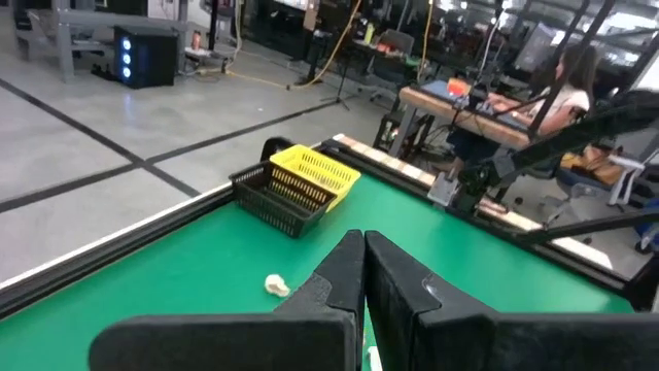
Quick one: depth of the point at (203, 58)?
Looks like 3.502 m.
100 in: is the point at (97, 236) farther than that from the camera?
no
